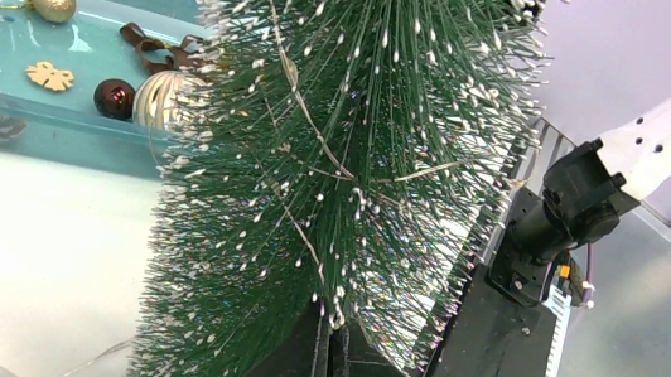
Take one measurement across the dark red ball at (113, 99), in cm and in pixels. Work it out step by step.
Real size ≈ 3.4 cm
Opposite edges: (93, 99), (133, 99)
Apparent size = 133 - 93 = 40 px
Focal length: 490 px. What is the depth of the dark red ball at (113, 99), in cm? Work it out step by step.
Depth = focal length × real size / apparent size = 490 × 3.4 / 40 = 41.6 cm
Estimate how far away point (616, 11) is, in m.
0.678
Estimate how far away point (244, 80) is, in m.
0.134
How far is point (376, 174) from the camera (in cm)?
13.2
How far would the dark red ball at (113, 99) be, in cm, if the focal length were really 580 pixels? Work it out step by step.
Depth = focal length × real size / apparent size = 580 × 3.4 / 40 = 49.3 cm
